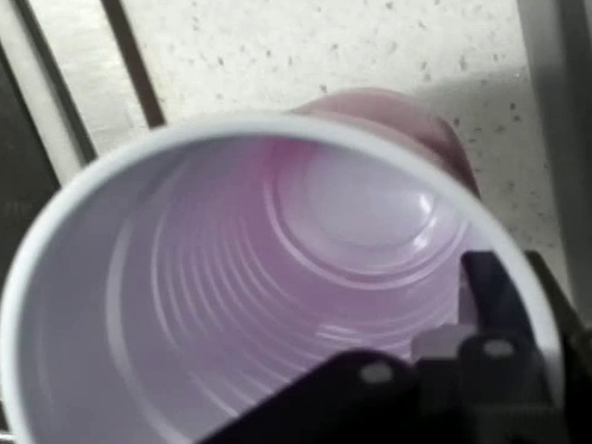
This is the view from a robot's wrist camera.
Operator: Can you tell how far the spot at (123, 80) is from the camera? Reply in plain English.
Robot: The depth is 11.9 inches.
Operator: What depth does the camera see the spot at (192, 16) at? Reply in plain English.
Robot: Somewhere near 11.6 inches.
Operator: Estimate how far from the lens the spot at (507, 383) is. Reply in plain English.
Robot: Looks like 4.6 inches.
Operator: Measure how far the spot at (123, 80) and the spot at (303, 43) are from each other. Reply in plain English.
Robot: roughly 2.5 inches
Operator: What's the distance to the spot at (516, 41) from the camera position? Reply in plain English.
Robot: 10.9 inches from the camera.
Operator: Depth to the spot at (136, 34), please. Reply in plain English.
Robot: Maybe 11.8 inches.
